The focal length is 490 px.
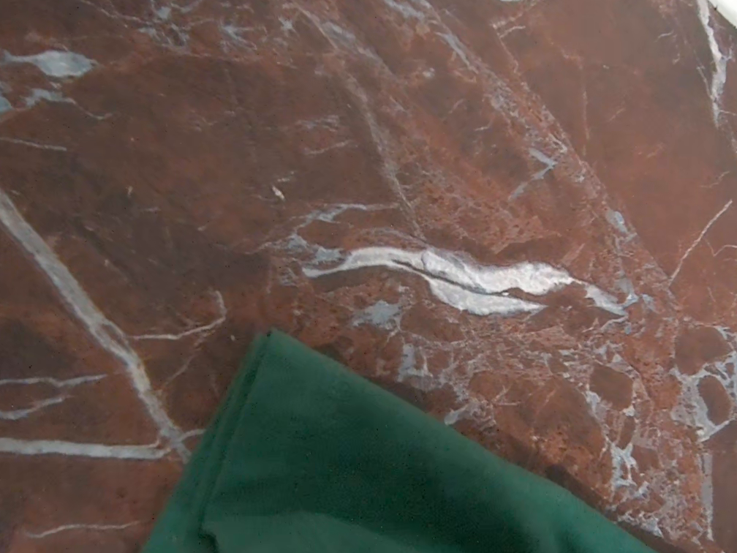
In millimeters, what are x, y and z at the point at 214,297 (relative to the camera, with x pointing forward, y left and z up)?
(141, 42, -6)

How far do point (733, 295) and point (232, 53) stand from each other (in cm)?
22.0

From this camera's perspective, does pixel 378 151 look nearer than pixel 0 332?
No

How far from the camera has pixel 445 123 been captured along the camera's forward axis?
0.177 meters

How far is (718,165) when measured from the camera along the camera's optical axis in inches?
8.63

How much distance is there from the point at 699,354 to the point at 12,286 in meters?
0.235

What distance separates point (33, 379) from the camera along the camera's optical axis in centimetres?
12.5

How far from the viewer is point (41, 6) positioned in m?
0.145

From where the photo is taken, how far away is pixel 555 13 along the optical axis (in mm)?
206

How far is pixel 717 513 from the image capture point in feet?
0.586

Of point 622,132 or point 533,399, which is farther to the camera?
point 622,132

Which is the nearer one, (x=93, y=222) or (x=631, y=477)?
(x=93, y=222)

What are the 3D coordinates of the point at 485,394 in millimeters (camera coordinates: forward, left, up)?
(160, -40, -37)

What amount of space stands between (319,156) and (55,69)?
7.2 centimetres

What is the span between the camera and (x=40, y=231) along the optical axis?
0.133 m

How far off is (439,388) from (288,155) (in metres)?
0.083

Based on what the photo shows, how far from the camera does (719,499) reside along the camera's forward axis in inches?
7.10
